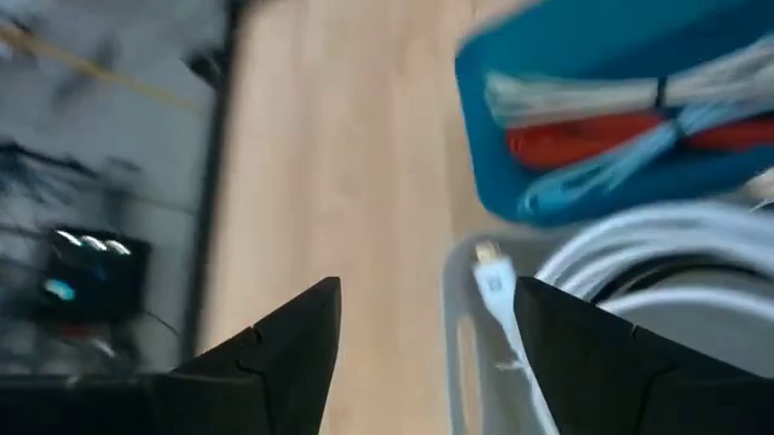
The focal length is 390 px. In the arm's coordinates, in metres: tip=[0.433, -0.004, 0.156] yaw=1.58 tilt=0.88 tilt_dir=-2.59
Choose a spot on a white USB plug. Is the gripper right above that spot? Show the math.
White USB plug: pixel (492, 280)
Where the gripper would land: (546, 334)
Gap right in the image: about -0.008 m
Gap up in the image: about 0.020 m
Image right, in the arm's axes = (cos(yaw), sin(yaw)) = (cos(1.58), sin(1.58)) = (-0.009, 1.000)
Image up, in the arm's axes = (-sin(yaw), cos(yaw)) = (-1.000, -0.009)
Move = gap right * image right + gap up * image up = -0.008 * (-0.009, 1.000) + 0.020 * (-1.000, -0.009) = (-0.020, -0.008) m
New position = tip + move = (0.433, -0.004) + (-0.020, -0.008) = (0.413, -0.012) m
Length of the move = sqrt((-0.020)^2 + (-0.008)^2) = 0.022 m
Lined up (within 0.02 m)? 0.022 >= 0.02, so no
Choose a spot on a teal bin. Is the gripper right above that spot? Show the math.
Teal bin: pixel (582, 67)
Where the gripper would land: (546, 334)
Gap right in the image: about 0.049 m
Gap up in the image: about 0.158 m
Image right, in the arm's axes = (cos(yaw), sin(yaw)) = (cos(1.58), sin(1.58)) = (-0.009, 1.000)
Image up, in the arm's axes = (-sin(yaw), cos(yaw)) = (-1.000, -0.009)
Move = gap right * image right + gap up * image up = 0.049 * (-0.009, 1.000) + 0.158 * (-1.000, -0.009) = (-0.158, 0.048) m
New position = tip + move = (0.433, -0.004) + (-0.158, 0.048) = (0.275, 0.044) m
Length of the move = sqrt((-0.158)^2 + 0.048^2) = 0.165 m
Lined up (within 0.02 m)? 0.165 >= 0.02, so no
